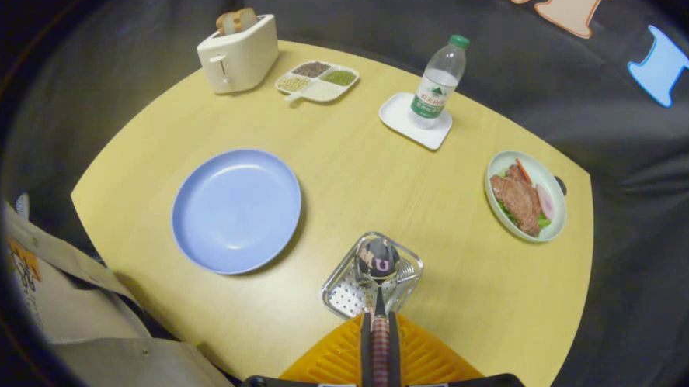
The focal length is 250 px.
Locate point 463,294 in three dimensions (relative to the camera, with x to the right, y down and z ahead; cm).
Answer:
(17.3, 17.0, 31.8)

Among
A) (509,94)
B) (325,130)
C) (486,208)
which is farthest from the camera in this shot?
(509,94)

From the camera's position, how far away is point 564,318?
278 millimetres

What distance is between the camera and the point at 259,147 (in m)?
0.44

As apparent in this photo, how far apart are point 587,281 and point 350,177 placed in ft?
1.80

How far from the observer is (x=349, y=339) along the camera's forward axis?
0.10 metres

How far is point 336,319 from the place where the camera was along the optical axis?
299 mm

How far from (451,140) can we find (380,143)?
148 millimetres

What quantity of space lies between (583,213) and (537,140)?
241 mm

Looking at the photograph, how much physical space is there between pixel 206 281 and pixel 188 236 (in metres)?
0.08

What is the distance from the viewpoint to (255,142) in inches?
17.62

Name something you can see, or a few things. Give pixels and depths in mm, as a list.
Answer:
- curved yellow wooden tabletop (362, 176): 416 mm
- round blue plate (236, 210): 369 mm

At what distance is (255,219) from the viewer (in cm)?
36.3

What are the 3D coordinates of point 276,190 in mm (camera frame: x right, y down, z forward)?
(-105, -7, 385)

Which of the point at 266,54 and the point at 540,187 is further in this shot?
the point at 266,54

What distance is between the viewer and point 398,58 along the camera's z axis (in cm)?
64.1

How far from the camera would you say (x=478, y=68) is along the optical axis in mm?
522

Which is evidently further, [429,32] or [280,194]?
[429,32]
